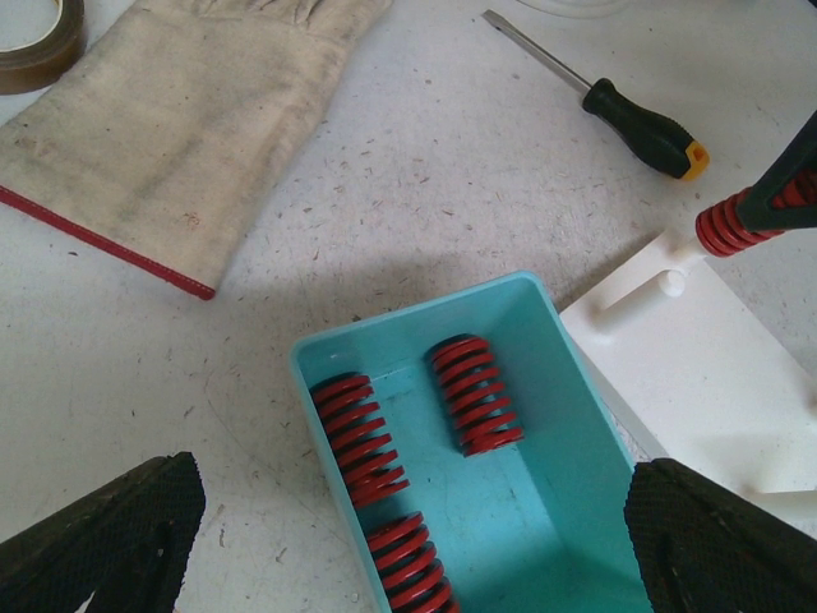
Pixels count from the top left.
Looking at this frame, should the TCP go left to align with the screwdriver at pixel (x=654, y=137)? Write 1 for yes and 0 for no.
0
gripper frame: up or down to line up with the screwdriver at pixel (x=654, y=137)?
It's up.
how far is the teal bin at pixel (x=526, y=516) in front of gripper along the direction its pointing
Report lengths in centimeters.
About 10.3 centimeters.
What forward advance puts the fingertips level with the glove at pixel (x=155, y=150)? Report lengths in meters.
Estimated 0.195 meters.
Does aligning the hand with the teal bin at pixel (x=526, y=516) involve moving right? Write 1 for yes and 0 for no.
1
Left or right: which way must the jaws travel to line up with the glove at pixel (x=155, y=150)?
From what I can see, left.
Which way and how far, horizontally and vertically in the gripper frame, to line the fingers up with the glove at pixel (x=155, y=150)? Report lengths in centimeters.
Shift 13.9 centimeters to the left and 3.7 centimeters up.
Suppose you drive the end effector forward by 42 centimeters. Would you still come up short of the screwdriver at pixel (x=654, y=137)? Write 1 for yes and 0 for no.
0
